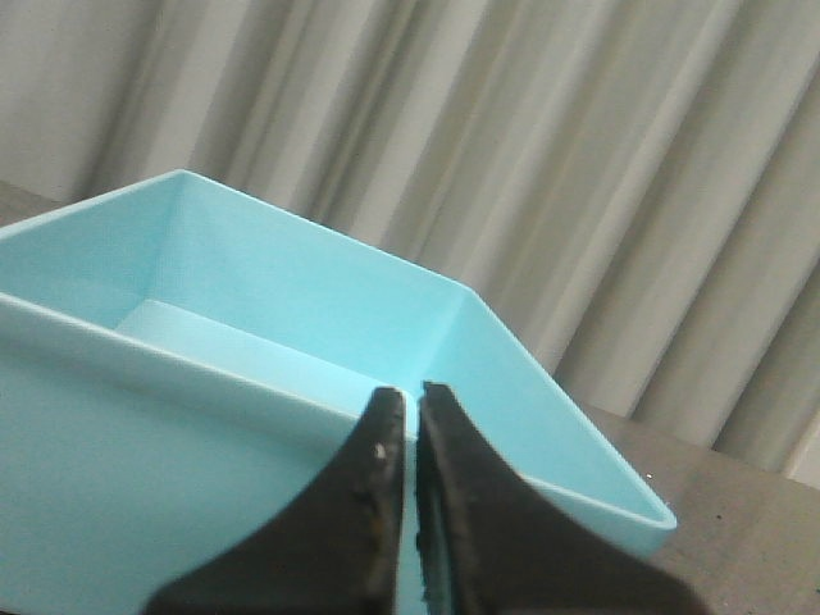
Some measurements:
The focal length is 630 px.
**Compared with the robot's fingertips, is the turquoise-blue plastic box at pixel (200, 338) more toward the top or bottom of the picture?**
The turquoise-blue plastic box at pixel (200, 338) is nearer the top of the picture than the robot's fingertips.

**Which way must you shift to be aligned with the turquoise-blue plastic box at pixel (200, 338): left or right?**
Pretty sure it's left.

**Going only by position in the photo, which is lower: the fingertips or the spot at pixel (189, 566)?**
In the photo, the spot at pixel (189, 566) appears lower than the fingertips.

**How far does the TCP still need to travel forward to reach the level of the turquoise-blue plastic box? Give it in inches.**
About 11.9 inches.

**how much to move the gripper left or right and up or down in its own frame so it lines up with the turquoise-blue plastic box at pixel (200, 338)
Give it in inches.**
Go 5.5 inches to the left and 4.7 inches down.

